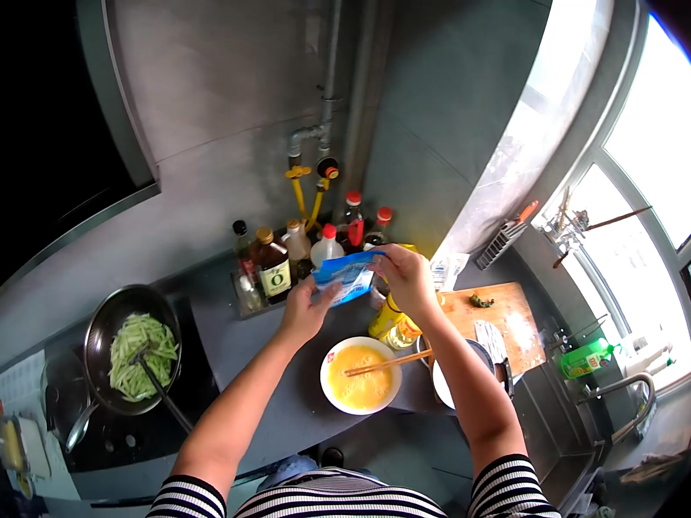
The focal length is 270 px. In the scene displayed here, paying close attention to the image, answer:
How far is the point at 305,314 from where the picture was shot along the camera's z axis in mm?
392

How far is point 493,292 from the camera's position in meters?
0.816

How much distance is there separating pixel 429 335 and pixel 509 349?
23.68 inches

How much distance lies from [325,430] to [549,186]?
1.046 meters

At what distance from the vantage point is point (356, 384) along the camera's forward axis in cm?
62.2

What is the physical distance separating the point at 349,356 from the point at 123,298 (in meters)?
0.647

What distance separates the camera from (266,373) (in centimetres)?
34.2

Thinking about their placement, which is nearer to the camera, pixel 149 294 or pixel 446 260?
pixel 149 294

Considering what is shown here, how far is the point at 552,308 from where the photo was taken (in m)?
0.814

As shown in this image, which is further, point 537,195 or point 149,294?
point 537,195

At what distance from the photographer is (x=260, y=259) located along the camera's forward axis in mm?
577

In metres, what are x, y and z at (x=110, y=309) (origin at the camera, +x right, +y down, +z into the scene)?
(-0.646, 0.133, 0.510)

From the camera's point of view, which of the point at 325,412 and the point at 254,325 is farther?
the point at 254,325

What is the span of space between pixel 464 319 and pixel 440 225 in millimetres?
334

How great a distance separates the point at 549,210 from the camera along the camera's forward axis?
2.616 ft

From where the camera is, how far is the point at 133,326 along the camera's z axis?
53.2 centimetres

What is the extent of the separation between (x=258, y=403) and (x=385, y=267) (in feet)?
0.892

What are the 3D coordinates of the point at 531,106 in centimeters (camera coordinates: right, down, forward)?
(64.9, -52.9, 63.2)

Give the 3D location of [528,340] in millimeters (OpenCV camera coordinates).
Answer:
(648, 277, 739)

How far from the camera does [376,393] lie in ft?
2.014

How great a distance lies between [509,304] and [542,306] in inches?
7.84
